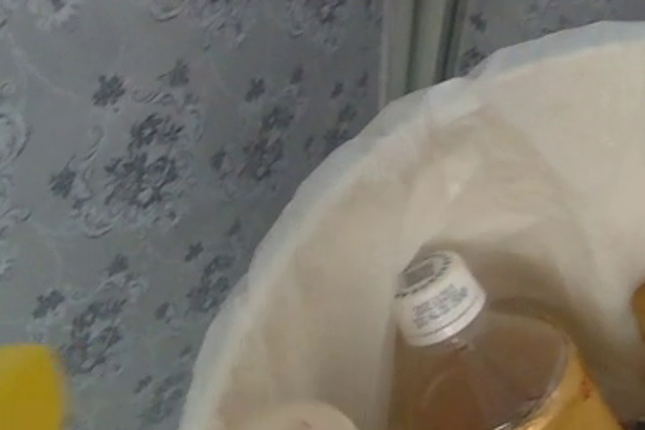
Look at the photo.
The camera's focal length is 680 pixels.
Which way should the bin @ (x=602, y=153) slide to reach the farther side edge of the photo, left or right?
left

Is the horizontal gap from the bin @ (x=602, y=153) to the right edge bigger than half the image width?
no

